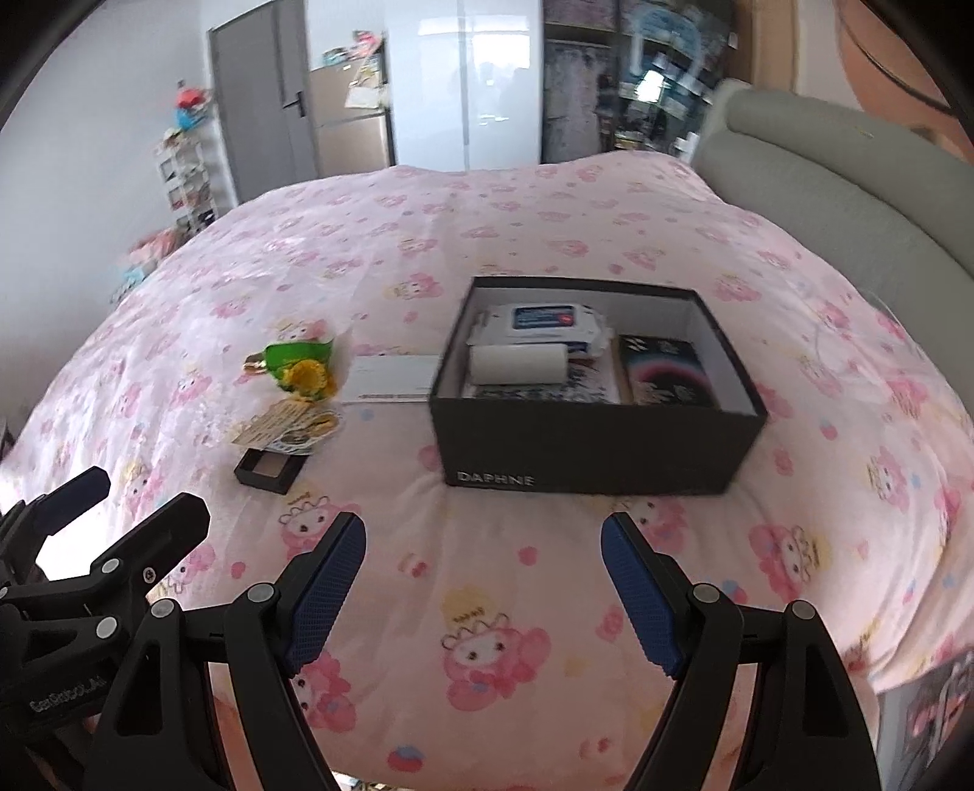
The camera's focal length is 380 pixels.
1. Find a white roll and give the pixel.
<518, 364>
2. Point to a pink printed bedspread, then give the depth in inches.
<548, 213>, 34.0 in
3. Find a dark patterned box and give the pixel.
<667, 369>
